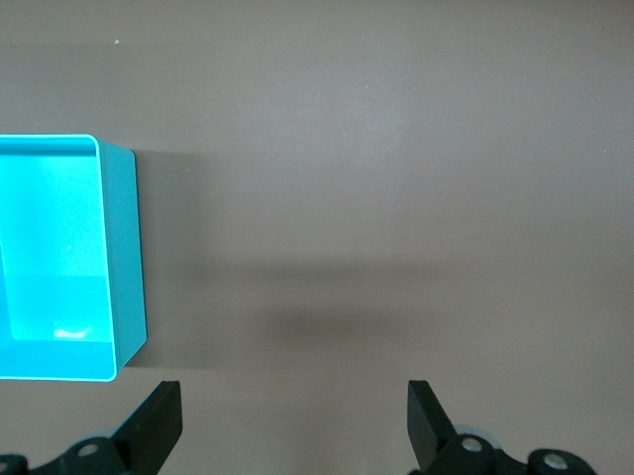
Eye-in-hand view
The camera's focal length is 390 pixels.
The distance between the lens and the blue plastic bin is 0.601 m.
